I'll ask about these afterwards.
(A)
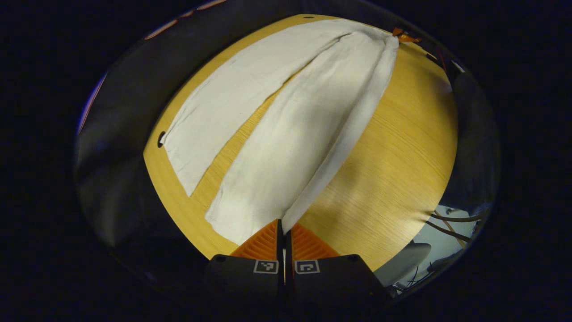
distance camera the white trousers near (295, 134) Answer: 202 mm
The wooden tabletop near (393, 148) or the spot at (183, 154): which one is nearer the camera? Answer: The wooden tabletop near (393, 148)
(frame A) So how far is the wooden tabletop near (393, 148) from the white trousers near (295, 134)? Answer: 157 mm
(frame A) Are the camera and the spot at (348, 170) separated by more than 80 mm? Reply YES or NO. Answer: YES
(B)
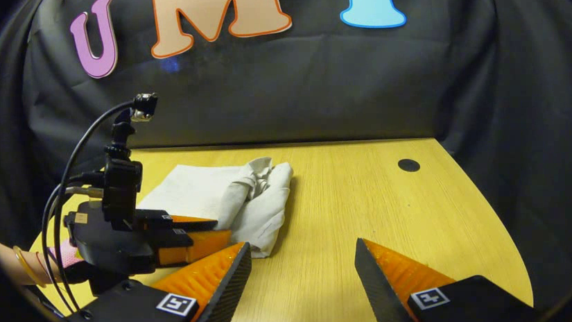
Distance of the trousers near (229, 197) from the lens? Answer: 349 mm
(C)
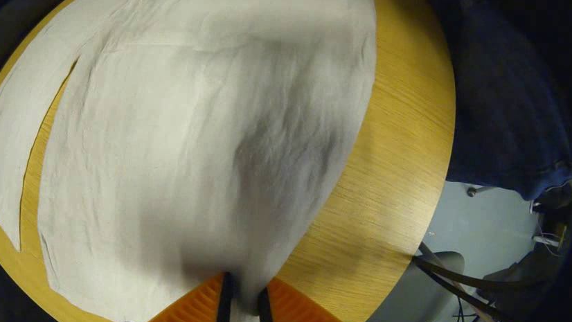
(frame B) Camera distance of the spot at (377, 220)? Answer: 369 mm
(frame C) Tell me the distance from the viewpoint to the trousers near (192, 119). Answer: 133 mm
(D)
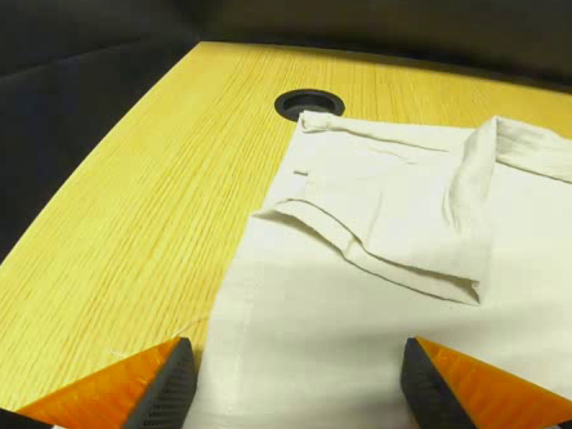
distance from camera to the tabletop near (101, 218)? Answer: 229 mm
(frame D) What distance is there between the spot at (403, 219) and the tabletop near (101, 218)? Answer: 174 mm
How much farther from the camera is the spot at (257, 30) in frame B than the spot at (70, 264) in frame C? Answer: 327 mm
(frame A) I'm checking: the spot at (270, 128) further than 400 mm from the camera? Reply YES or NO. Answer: NO
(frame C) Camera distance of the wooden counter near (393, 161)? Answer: 148 mm
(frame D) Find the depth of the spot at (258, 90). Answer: 331 mm
